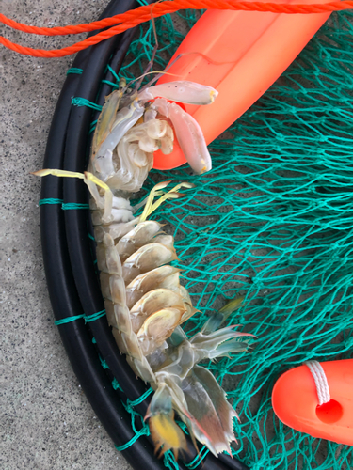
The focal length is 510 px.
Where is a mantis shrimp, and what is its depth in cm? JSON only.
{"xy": [148, 264], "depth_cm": 25.6}
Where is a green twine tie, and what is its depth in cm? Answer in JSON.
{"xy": [81, 317], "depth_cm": 26.8}
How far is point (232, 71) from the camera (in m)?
0.26
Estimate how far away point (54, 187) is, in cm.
26.8
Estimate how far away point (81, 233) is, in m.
0.26
